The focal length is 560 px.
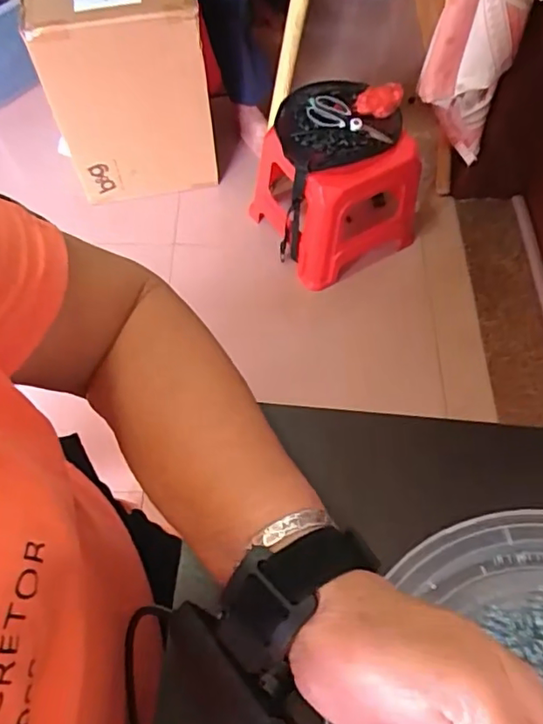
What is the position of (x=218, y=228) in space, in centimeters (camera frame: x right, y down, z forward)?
(-13.4, -34.1, 140.9)

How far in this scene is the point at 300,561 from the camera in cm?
23.8

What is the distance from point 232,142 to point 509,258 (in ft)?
2.637

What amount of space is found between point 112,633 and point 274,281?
1.096 m

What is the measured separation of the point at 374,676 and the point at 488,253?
129.4 cm

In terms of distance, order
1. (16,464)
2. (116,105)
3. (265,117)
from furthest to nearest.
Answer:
1. (265,117)
2. (116,105)
3. (16,464)

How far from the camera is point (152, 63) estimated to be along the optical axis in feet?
3.829

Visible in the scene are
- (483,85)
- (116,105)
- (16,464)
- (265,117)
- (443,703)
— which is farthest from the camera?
(265,117)

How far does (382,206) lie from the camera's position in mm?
1454

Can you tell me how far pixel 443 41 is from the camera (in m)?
1.048

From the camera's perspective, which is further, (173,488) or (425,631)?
(173,488)

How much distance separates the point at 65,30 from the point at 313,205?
59.0 centimetres

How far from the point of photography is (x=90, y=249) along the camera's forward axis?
1.103ft

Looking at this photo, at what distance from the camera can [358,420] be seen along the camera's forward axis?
0.361 metres

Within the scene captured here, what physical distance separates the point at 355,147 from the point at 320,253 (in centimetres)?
24.2

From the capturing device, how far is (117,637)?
0.347 m

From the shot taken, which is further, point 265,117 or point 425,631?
point 265,117

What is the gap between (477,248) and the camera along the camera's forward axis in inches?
53.52

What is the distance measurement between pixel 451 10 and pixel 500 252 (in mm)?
548

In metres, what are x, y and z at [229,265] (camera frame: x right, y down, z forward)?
(-0.103, -0.236, 1.357)

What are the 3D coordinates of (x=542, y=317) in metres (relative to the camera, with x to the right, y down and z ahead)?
(0.591, -0.098, 1.243)

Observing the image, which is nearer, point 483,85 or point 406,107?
point 483,85

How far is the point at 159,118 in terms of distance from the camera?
51.06 inches
